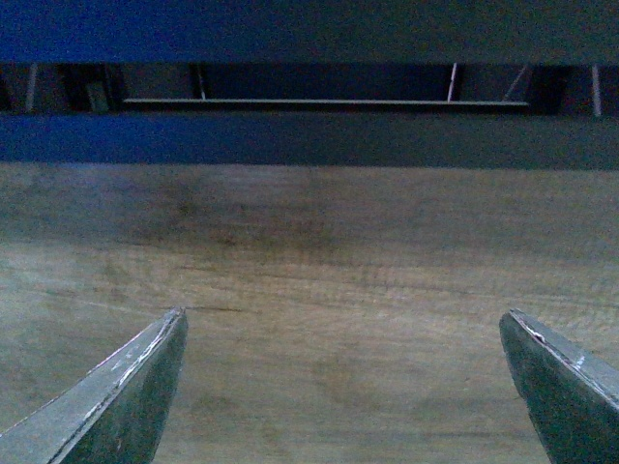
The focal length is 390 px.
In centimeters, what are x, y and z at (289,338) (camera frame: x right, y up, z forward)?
(-1.3, -6.9, 25.9)

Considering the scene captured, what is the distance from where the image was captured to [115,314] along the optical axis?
25.7cm

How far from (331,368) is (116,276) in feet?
0.51

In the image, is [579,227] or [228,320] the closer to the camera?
[579,227]

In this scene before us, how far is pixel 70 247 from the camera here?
235mm

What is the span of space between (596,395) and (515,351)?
0.02 meters

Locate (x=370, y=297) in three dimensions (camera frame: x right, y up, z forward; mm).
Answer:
(38, -38, 239)

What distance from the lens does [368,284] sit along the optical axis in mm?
234

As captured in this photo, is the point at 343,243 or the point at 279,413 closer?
the point at 343,243

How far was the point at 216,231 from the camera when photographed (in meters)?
0.22

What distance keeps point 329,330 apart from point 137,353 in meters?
0.18

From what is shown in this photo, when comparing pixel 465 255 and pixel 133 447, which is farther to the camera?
pixel 465 255

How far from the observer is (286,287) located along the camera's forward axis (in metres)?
0.24

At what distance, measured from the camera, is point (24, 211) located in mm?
225

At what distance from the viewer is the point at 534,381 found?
0.09 metres

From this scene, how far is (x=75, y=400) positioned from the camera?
67mm

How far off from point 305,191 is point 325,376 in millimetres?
142

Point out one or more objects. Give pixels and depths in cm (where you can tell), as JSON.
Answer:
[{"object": "dark crossbar", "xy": [309, 138]}, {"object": "wood-look panel", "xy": [319, 301], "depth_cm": 24.2}]
